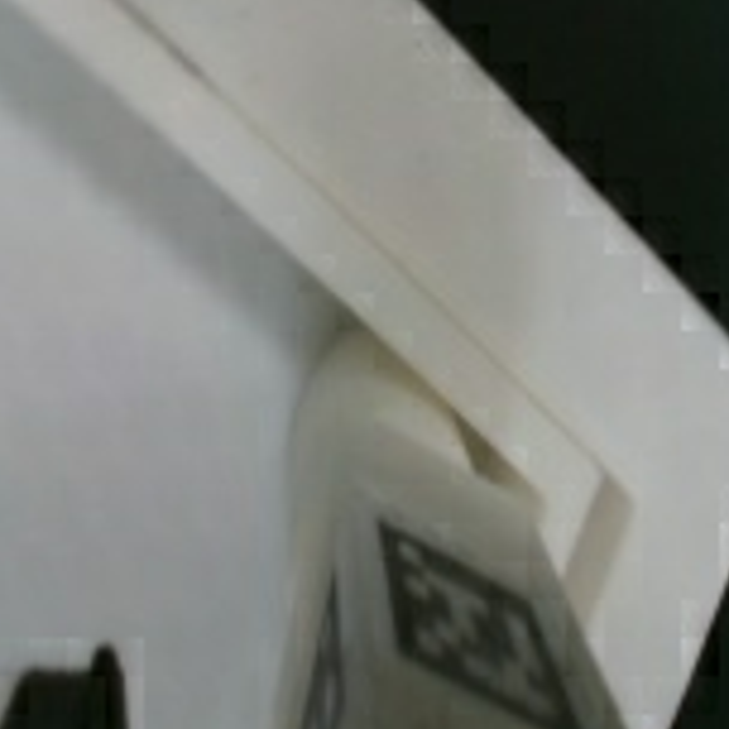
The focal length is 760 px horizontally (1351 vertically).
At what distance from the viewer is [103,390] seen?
141mm

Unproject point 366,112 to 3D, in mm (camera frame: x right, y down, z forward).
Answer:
(0, -21, 111)

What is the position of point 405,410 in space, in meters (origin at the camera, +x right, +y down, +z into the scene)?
(0.006, 0.004, 0.119)

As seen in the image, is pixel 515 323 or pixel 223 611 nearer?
pixel 515 323

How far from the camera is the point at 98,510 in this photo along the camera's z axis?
14.5 centimetres

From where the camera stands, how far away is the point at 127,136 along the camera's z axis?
5.26 inches

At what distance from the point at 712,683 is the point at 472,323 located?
0.09 metres

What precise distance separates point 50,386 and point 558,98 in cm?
9.9

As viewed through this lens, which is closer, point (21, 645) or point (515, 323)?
point (515, 323)

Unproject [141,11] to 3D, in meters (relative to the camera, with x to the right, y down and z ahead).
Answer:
(-0.031, -0.028, 0.106)

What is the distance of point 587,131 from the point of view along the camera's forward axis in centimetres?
14.4

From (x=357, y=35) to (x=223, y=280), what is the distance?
0.142ft

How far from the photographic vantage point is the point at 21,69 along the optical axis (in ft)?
0.43

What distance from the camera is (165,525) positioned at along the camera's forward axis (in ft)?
0.48

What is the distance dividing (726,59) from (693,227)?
0.02 metres

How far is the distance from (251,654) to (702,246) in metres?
0.10

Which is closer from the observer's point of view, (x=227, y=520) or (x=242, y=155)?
(x=242, y=155)

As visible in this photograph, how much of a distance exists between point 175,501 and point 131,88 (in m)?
0.05

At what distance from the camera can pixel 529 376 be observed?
121mm

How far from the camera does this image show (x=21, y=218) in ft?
0.44

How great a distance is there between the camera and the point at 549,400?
0.12 m
